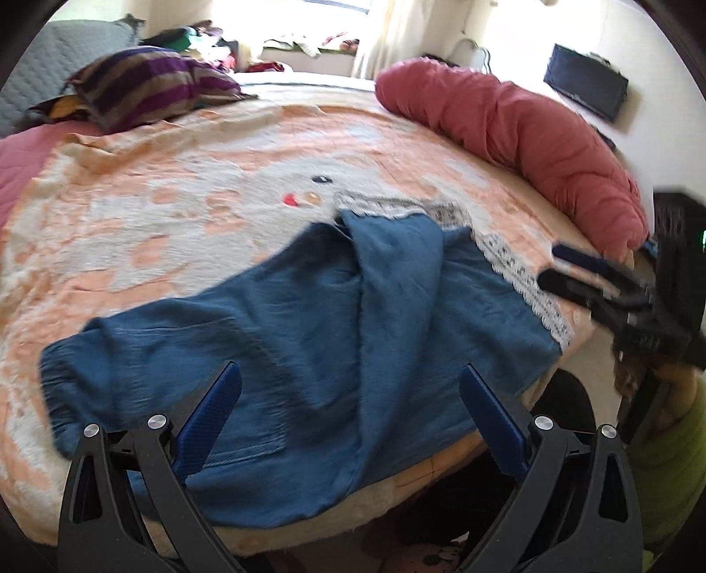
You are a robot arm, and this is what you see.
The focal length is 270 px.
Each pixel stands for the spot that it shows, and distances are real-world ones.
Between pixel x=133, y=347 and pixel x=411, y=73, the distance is 39 inches.
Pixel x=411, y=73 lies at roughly 27 inches from the camera.
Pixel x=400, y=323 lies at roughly 8 inches from the camera.
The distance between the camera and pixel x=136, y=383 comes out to 5 inches.
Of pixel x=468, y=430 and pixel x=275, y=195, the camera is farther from pixel x=275, y=195.
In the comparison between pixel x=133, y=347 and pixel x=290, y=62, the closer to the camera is pixel x=133, y=347.
